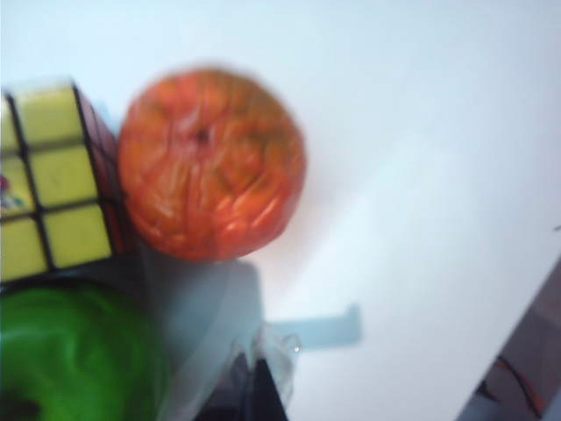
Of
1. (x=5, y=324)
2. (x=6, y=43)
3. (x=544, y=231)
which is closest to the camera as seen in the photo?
(x=5, y=324)

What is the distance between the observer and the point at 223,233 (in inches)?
5.15

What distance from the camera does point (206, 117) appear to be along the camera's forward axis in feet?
0.415

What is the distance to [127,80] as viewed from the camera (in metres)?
0.188

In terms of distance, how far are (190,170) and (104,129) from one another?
57 millimetres

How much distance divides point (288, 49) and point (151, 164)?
114 millimetres

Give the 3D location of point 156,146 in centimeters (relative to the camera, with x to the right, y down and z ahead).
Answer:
(-4.2, -2.1, 12.6)

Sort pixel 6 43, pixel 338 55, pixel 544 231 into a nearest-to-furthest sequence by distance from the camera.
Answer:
pixel 6 43 → pixel 338 55 → pixel 544 231

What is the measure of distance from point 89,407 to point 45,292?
38 millimetres

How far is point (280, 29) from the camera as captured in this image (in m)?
0.206

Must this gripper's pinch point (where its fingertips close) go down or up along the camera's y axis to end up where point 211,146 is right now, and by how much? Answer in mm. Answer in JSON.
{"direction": "up", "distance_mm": 58}

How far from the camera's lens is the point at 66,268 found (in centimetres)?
12.6

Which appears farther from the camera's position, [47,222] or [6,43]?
[6,43]

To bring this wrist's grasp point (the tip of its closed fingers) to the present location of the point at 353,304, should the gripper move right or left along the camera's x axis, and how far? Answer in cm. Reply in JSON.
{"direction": "right", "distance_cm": 4.3}

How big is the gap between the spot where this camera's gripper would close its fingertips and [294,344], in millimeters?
108

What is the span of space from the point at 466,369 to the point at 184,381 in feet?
0.491

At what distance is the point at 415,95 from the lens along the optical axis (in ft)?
0.729

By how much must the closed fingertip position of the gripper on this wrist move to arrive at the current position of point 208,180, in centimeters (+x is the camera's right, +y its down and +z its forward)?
(-1.6, -4.8, 3.0)

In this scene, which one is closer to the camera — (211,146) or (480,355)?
(211,146)

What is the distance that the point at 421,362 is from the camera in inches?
8.39

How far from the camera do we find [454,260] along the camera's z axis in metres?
0.222

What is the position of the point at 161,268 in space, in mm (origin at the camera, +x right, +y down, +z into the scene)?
(-59, 27, 186)

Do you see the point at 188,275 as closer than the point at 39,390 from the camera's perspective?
No

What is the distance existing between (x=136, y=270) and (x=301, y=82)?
0.124 meters

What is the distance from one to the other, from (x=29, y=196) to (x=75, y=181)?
14 millimetres

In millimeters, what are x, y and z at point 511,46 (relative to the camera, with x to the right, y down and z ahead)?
(133, -98, 239)

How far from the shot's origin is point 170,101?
0.426ft
